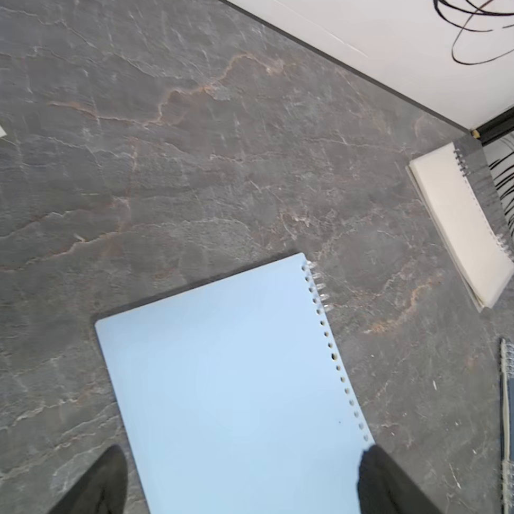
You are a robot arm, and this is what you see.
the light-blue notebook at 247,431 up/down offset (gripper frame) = down by 0.13m
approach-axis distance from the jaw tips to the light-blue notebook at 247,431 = 0.11m
